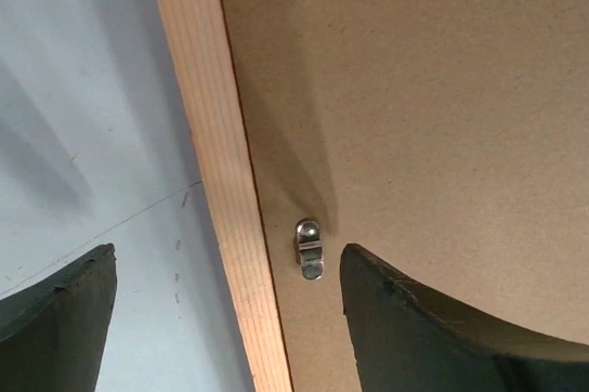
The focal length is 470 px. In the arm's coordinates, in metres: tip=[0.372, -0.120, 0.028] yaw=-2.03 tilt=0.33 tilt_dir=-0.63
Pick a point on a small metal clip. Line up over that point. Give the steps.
Small metal clip: at (309, 249)
Spot straight below the gripper: (225, 242)
Error right in the image ≈ 0.029 m
Error up in the image ≈ -0.008 m
Image right, in the arm's axes = (cos(yaw), sin(yaw)) = (cos(-2.03), sin(-2.03)) = (-0.443, -0.896)
Image up, in the arm's axes = (-sin(yaw), cos(yaw)) = (0.896, -0.443)
Move = error right × image right + error up × image up = 0.029 × (-0.443, -0.896) + (-0.008) × (0.896, -0.443) = (-0.020, -0.022) m
Target = tip + move = (0.372, -0.120) + (-0.020, -0.022) = (0.352, -0.142) m
Length of the move = √((-0.020)² + (-0.022)²) = 0.030 m
Lined up before the move (within 0.02 m)? 0.030 ≥ 0.02, so no
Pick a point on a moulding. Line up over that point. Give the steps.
Moulding: at (224, 152)
Spot straight below the gripper: (225, 242)
Error right in the image ≈ 0.000 m
Error up in the image ≈ 0.032 m
Image right, in the arm's axes = (cos(yaw), sin(yaw)) = (cos(-2.03), sin(-2.03)) = (-0.443, -0.896)
Image up, in the arm's axes = (-sin(yaw), cos(yaw)) = (0.896, -0.443)
Move = error right × image right + error up × image up = 0.000 × (-0.443, -0.896) + 0.032 × (0.896, -0.443) = (0.029, -0.014) m
Target = tip + move = (0.372, -0.120) + (0.029, -0.014) = (0.401, -0.134) m
Length of the move = √(0.029² + (-0.014)²) = 0.032 m
Lined up before the move (within 0.02 m)? 0.032 ≥ 0.02, so no
